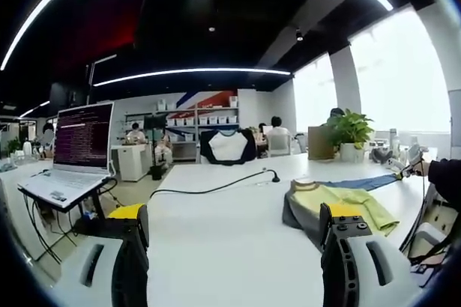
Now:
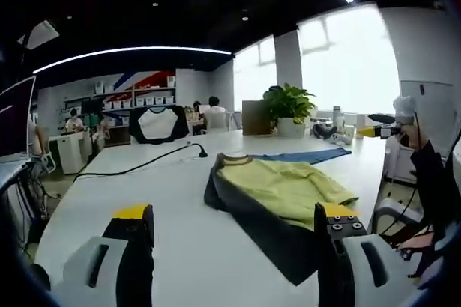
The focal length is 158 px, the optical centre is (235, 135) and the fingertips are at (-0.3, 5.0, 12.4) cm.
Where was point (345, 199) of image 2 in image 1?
[388, 222]
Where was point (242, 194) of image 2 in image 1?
[313, 216]
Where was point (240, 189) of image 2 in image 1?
[310, 212]
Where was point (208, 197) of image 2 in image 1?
[285, 218]
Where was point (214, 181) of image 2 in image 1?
[290, 205]
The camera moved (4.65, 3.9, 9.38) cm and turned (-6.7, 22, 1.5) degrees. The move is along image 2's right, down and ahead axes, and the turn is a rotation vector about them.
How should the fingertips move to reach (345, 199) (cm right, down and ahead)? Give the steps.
In image 1: (388, 222)
Lens distortion: too large to triangulate
Depth ≈ 23.6 cm
Right of the camera ≈ 21.8 cm
Down from the camera ≈ 12.6 cm
Offset = (right, down, depth) - fingertips = (21.8, 12.6, 23.6) - (-0.3, 5.0, 12.4) = (22.1, 7.6, 11.2) cm
Between the fingers? no
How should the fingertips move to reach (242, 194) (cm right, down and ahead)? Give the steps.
In image 1: (313, 216)
Lens distortion: too large to triangulate
Depth ≈ 30.7 cm
Right of the camera ≈ 1.4 cm
Down from the camera ≈ 11.9 cm
Offset = (right, down, depth) - fingertips = (1.4, 11.9, 30.7) - (-0.3, 5.0, 12.4) = (1.7, 6.9, 18.3) cm
Between the fingers? no
